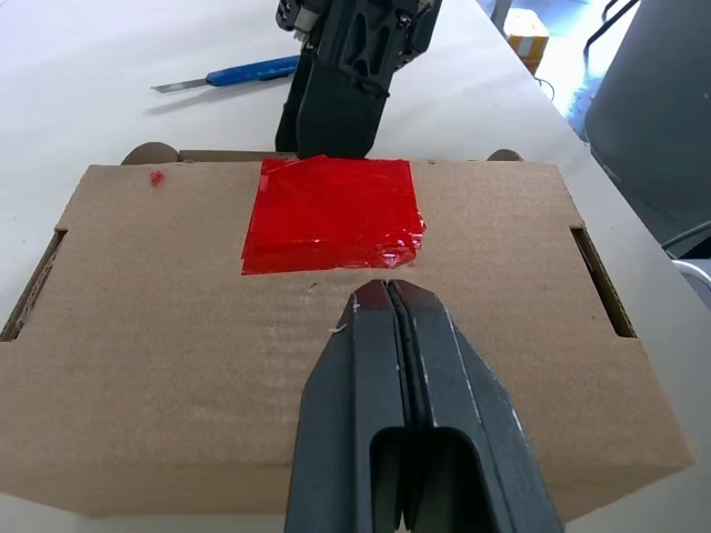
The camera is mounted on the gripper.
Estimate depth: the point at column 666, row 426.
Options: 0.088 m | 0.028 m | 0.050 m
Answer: 0.088 m
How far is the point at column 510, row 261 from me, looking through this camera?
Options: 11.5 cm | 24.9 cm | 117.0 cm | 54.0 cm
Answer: 11.5 cm
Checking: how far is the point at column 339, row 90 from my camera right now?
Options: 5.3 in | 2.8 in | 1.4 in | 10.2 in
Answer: 5.3 in
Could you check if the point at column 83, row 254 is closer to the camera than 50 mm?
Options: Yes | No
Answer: No
